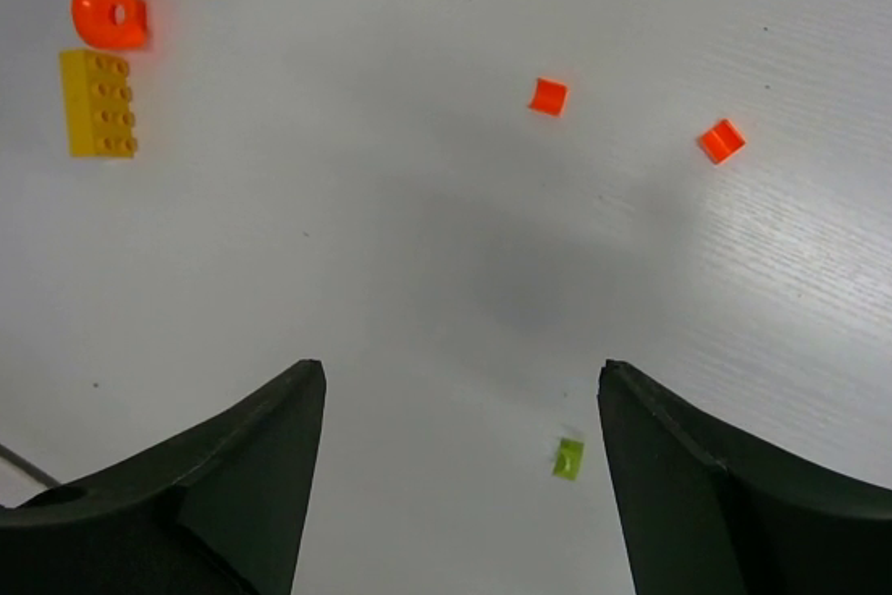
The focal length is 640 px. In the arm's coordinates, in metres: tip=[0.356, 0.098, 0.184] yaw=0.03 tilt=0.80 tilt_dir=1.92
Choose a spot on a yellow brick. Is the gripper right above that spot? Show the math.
Yellow brick: at (99, 118)
Going straight down, the gripper lands at: (578, 282)
Gap right in the image ≈ -0.286 m
Gap up in the image ≈ 0.095 m
Image right, in the arm's axes = (cos(yaw), sin(yaw)) = (cos(0.03), sin(0.03)) = (1.000, 0.030)
Image up, in the arm's axes = (-sin(yaw), cos(yaw)) = (-0.030, 1.000)
Move = gap right × image right + gap up × image up = -0.286 × (1.000, 0.030) + 0.095 × (-0.030, 1.000) = (-0.289, 0.086) m
New position = tip + move = (0.356, 0.098) + (-0.289, 0.086) = (0.067, 0.184) m
Length of the move = √((-0.289)² + 0.086²) = 0.302 m
Lined up (within 0.02 m)? 0.302 ≥ 0.02, so no
